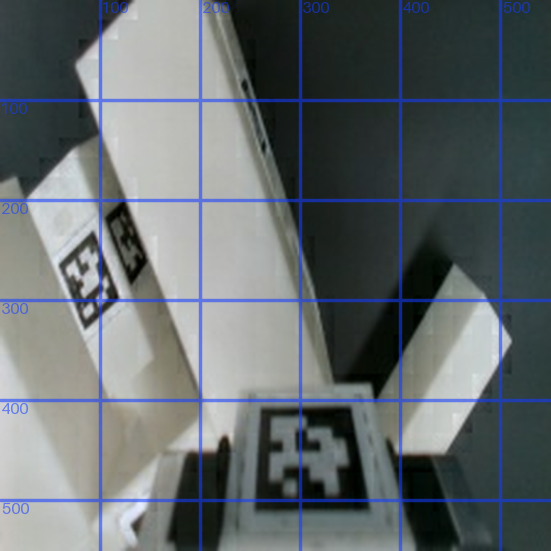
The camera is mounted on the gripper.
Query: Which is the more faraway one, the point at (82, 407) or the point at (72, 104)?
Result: the point at (72, 104)
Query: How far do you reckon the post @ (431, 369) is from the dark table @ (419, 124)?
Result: approximately 69mm
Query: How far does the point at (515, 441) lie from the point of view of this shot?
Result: approximately 224mm
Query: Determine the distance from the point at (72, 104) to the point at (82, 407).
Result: approximately 100mm
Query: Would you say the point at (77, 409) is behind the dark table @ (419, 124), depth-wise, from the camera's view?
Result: no
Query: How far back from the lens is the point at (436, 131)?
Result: approximately 195mm
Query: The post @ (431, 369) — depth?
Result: approximately 188mm
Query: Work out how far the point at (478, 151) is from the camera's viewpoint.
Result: approximately 198mm
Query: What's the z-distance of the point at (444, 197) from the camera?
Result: approximately 200mm
